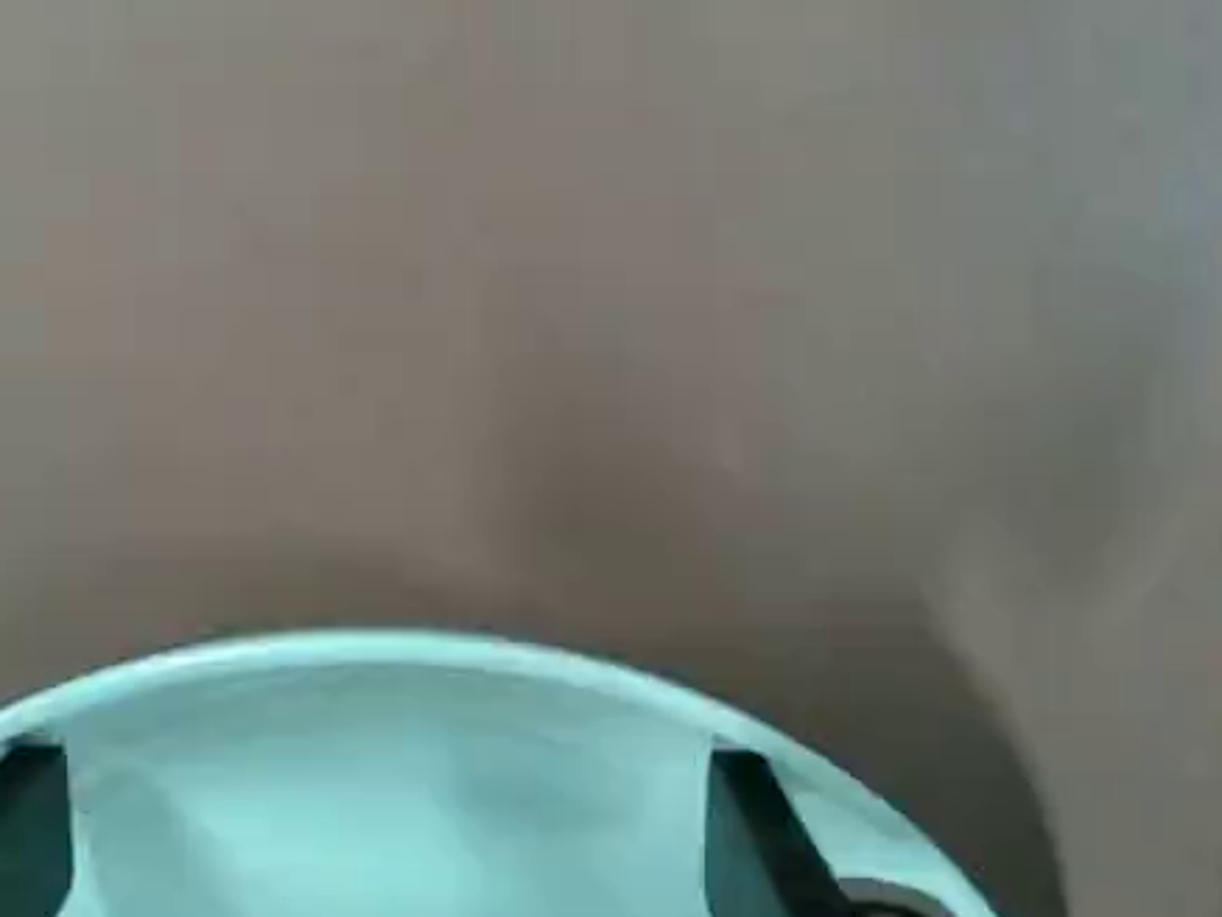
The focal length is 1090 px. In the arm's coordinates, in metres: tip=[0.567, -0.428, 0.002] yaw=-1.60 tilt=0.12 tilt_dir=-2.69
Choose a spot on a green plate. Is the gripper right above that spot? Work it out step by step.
Green plate: pixel (392, 745)
Going straight down, the gripper lands at: (394, 764)
Offset right in the picture: about 0.000 m
Offset up in the picture: about 0.005 m
Picture right, in the arm's axes = (cos(yaw), sin(yaw)) = (cos(-1.60), sin(-1.60)) = (-0.029, -1.000)
Picture up, in the arm's axes = (-sin(yaw), cos(yaw)) = (1.000, -0.029)
Move = offset right * picture right + offset up * picture up = 0.000 * (-0.029, -1.000) + 0.005 * (1.000, -0.029) = (0.005, 0.000) m
Target = tip + move = (0.567, -0.428) + (0.005, 0.000) = (0.572, -0.428) m
Distance to move = sqrt(0.005^2 + 0.000^2) = 0.005 m
Lined up (within 0.02 m)? 0.005 < 0.02, so yes
